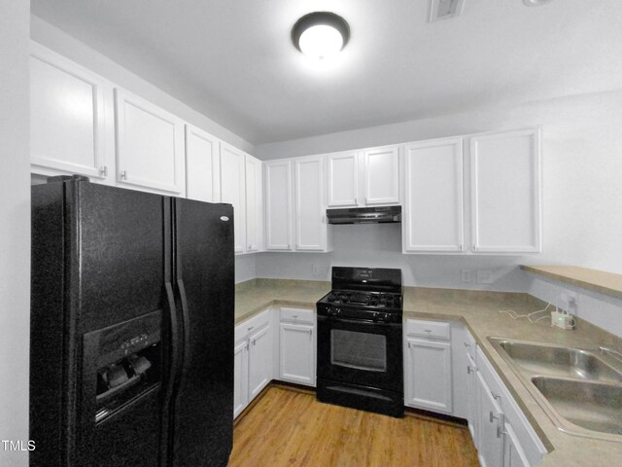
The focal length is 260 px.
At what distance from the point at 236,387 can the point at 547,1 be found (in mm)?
2965

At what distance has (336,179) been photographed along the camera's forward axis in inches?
102

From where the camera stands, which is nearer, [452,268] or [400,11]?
[400,11]

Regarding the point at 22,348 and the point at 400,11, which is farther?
the point at 400,11

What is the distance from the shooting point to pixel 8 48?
830mm

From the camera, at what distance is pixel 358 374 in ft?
7.18

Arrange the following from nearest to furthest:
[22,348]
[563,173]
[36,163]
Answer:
[22,348], [36,163], [563,173]

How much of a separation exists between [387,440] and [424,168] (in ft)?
7.09

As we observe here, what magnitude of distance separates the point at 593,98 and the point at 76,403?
376cm

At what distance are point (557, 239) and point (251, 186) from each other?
2823 mm

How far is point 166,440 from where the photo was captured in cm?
114

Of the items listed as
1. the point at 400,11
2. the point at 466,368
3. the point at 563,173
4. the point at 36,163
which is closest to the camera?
the point at 36,163

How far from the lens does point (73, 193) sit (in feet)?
2.76

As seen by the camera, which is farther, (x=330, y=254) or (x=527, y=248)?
(x=330, y=254)

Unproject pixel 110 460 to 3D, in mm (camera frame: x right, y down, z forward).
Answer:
(-712, 805, 915)

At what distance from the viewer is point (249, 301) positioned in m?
2.48

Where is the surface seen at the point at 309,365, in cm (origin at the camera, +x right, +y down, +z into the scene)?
(-1, 122, 239)

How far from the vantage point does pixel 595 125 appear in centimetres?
214

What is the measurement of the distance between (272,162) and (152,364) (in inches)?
86.7

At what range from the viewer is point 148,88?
1.95 metres

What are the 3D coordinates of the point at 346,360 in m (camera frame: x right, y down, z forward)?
(0.31, 1.11, 2.25)

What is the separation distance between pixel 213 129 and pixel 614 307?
3.24m

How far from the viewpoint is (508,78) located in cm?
193
